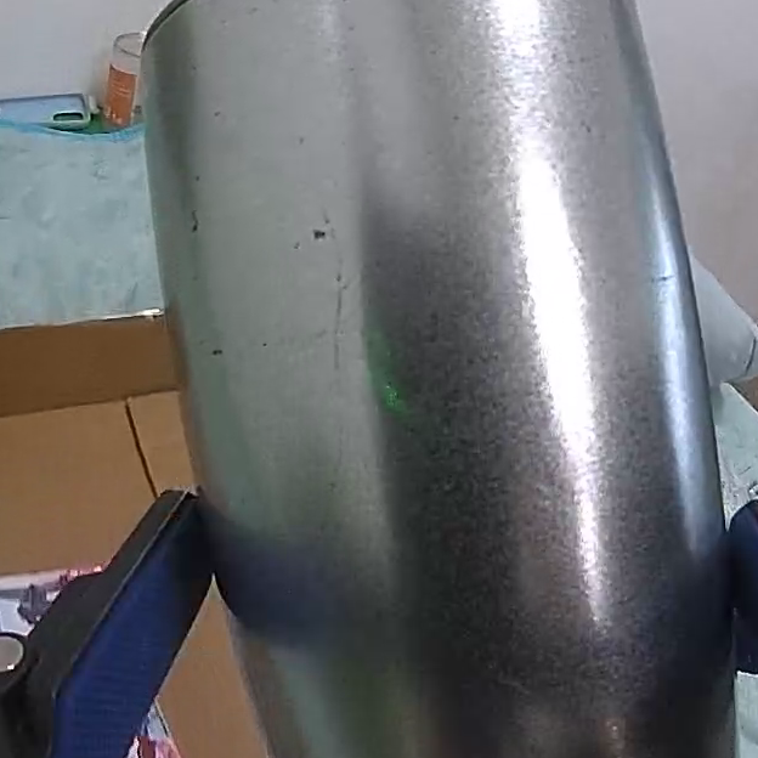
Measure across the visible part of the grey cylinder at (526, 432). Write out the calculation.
Actual span ≈ 6.9 cm
Endpoints: (207, 493), (707, 398)
Apparent span = √((707 - 207)² + (493 - 398)²) = 509 px
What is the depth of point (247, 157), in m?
0.087
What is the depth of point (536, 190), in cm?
8.6
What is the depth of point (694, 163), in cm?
159.6
